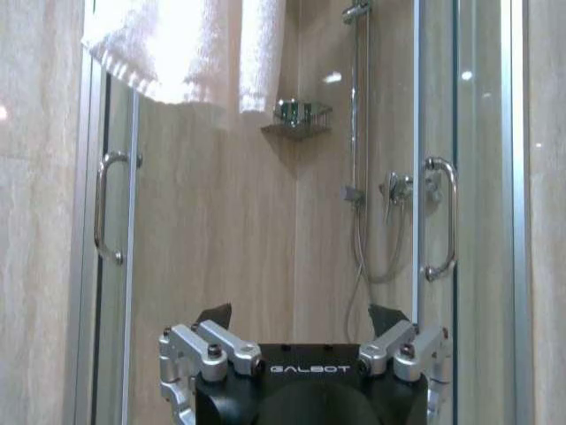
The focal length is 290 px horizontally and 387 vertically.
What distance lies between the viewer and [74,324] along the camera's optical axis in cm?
85.0

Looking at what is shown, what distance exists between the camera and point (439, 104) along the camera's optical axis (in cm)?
91.7

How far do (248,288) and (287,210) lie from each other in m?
0.337

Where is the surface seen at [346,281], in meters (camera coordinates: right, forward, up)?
(0.244, 1.173, -0.196)

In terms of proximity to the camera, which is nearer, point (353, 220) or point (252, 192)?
point (353, 220)

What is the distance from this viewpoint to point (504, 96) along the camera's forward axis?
31.04 inches

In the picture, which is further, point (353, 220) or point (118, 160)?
point (353, 220)

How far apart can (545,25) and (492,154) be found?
0.255 meters

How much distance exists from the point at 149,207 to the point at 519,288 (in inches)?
43.89

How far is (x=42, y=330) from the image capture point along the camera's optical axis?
2.712ft

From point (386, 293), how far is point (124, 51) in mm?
959

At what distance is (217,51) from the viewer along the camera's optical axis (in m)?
0.298

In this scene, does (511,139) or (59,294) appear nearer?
(511,139)

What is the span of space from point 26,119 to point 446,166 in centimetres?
106.2

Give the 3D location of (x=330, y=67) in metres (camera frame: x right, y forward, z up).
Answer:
(0.198, 1.296, 0.497)

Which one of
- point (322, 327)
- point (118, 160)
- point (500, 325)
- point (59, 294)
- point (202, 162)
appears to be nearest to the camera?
point (118, 160)

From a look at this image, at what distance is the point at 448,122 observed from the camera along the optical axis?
2.942 ft

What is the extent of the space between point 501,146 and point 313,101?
72.2cm

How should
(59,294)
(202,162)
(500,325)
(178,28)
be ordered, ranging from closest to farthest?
(178,28)
(500,325)
(59,294)
(202,162)

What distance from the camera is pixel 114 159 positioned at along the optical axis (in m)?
0.550

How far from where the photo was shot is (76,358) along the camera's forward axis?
845 mm

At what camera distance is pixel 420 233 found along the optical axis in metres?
0.489

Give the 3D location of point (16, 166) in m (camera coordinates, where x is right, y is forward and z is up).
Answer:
(-0.743, 0.799, 0.101)
